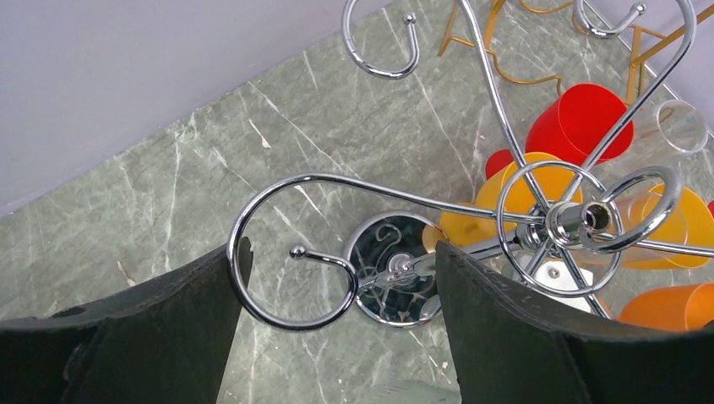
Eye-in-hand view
the spot at pixel <546, 77> z distance from camera (metres): 0.57
the spot at pixel <487, 373> observed depth (metres): 0.09
dist the spot at pixel <378, 325> to the spot at pixel <145, 151> (metres): 0.36
3D distance between the spot at pixel <487, 373> and the spot at pixel <546, 77> (metres): 0.60
